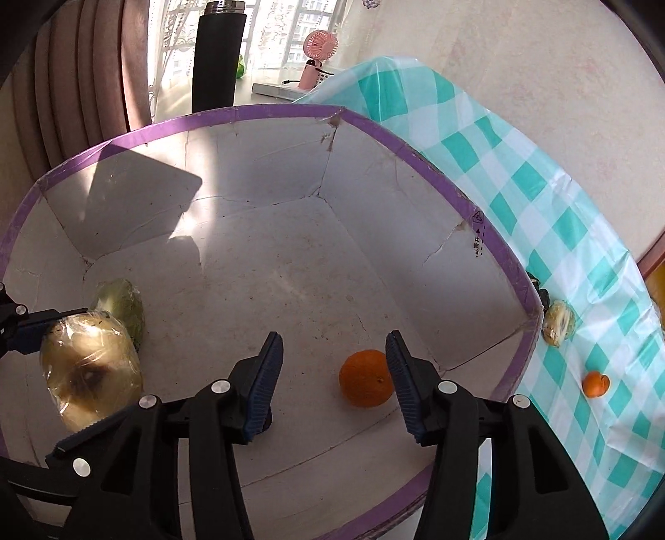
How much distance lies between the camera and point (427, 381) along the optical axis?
3.19 inches

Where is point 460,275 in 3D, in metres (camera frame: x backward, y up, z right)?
(-0.176, 0.001, 0.095)

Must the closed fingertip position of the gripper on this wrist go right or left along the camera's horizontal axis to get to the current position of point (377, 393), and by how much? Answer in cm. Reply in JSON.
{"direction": "right", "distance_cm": 2.7}

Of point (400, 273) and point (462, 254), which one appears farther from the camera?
point (400, 273)

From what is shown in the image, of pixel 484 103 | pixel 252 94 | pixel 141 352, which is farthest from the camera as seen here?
pixel 484 103

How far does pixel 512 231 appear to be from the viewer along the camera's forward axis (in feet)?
1.043

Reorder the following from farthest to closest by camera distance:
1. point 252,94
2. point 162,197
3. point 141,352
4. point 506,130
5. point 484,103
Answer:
1. point 484,103
2. point 252,94
3. point 506,130
4. point 162,197
5. point 141,352

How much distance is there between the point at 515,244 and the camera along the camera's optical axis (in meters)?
0.314

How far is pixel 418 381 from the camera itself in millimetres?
81

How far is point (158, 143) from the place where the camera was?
0.154m

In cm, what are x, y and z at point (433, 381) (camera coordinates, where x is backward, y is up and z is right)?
(-8.1, -3.8, 3.5)

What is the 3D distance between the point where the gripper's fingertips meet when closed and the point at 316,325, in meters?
0.080

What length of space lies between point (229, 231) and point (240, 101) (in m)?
0.401

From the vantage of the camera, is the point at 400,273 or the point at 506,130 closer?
the point at 400,273

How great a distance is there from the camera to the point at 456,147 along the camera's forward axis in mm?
307

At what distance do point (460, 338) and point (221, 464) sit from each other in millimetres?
186

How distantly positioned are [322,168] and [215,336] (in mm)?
202

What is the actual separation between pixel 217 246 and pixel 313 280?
100 millimetres

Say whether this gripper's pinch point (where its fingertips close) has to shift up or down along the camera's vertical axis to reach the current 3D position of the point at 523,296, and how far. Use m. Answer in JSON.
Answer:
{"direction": "up", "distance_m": 0.024}

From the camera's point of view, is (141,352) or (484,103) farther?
(484,103)

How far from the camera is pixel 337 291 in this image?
0.756ft

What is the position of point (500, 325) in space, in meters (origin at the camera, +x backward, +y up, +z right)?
(-0.145, -0.033, 0.112)

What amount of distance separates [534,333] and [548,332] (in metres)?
0.235

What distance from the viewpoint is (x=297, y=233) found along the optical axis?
26.0cm

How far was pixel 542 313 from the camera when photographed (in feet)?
0.364

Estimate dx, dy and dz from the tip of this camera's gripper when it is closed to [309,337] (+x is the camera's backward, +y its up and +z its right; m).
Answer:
(-0.071, -0.013, -0.021)

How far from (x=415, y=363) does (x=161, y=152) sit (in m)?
0.236
